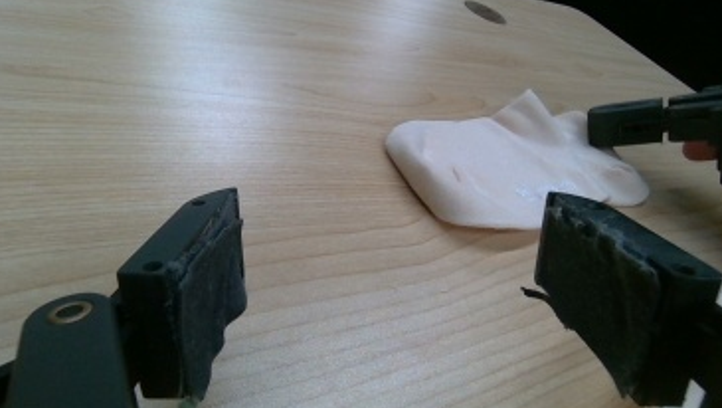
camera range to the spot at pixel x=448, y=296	16 centimetres
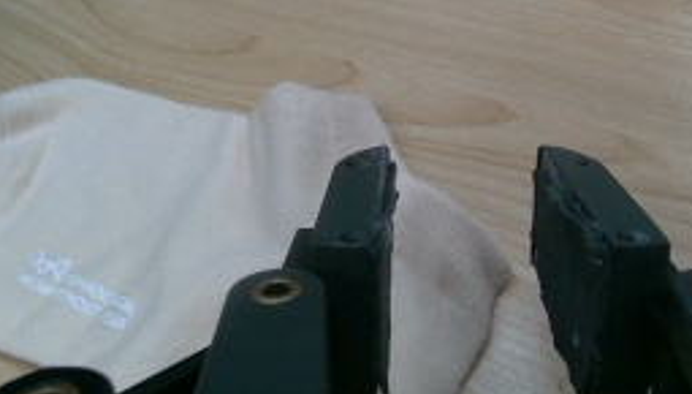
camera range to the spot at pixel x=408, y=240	14 centimetres
